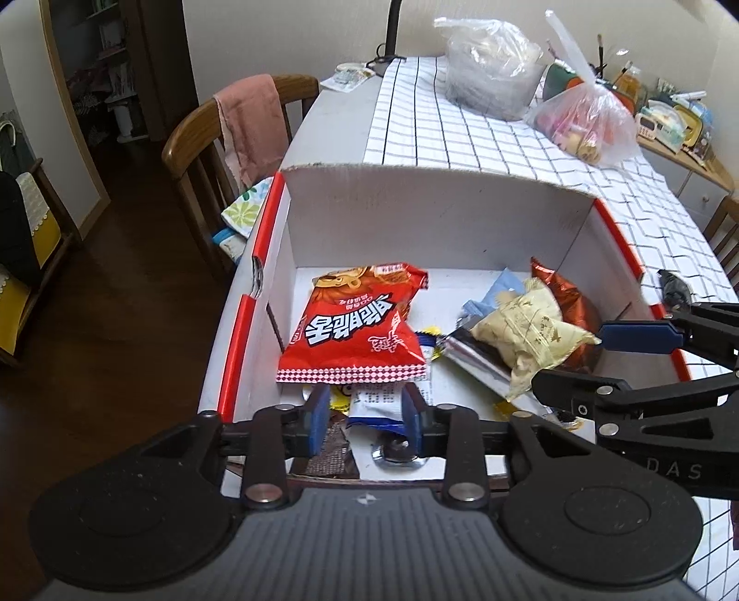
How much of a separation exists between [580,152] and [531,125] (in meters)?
0.116

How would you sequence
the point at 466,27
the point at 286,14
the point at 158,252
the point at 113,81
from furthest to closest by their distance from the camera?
the point at 113,81 > the point at 158,252 > the point at 286,14 > the point at 466,27

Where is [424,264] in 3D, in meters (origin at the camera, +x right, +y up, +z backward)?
(0.056, 0.041, -0.324)

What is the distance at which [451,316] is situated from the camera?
298 mm

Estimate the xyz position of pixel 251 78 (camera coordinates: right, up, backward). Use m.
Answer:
(-0.246, 0.492, -0.596)

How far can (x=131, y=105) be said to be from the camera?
1.947m

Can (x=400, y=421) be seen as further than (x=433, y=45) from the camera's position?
No

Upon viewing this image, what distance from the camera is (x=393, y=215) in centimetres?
27.9

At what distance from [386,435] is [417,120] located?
1.741ft

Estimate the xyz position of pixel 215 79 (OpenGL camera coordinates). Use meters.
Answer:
(-0.486, 0.737, -0.860)

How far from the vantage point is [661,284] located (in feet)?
1.101

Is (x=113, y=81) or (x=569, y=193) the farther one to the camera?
(x=113, y=81)

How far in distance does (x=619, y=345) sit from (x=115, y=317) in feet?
4.882

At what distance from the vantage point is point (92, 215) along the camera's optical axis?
1444mm

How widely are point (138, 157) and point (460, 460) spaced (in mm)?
2732

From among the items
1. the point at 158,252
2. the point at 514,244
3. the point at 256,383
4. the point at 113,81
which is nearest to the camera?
the point at 256,383

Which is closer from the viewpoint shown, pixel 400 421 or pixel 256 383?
pixel 256 383

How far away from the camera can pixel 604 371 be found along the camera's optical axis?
24.1cm

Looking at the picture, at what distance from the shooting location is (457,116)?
1.885ft

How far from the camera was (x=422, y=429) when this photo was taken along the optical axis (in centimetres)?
10.1

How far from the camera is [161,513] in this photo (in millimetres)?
47

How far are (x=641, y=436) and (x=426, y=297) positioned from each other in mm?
242

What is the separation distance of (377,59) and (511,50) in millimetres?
363
